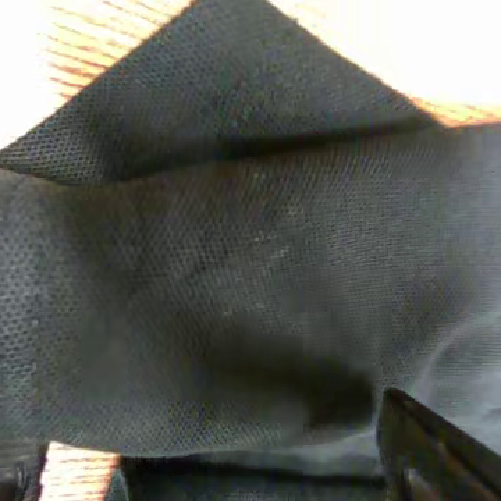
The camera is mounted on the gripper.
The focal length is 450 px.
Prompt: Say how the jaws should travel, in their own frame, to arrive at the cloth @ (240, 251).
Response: 0.6 centimetres to the right, 3.5 centimetres up and 0.6 centimetres forward

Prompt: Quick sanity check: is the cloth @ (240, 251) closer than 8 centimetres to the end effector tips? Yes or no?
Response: Yes

